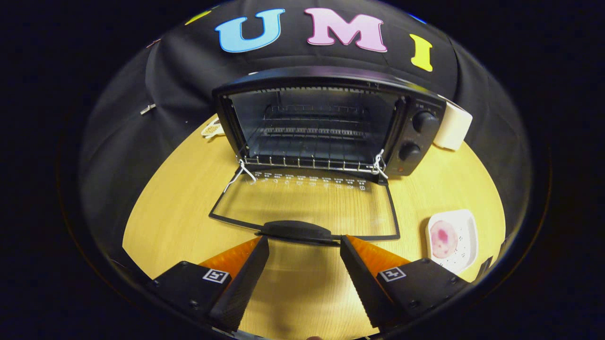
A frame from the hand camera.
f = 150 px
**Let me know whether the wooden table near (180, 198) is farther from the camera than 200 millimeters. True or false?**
true

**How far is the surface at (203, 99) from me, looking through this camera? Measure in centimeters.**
54.9

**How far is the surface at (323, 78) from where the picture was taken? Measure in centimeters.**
14.5

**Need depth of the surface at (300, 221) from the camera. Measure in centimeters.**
22.0

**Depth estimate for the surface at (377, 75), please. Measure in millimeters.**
173

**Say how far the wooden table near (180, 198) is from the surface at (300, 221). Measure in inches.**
11.1

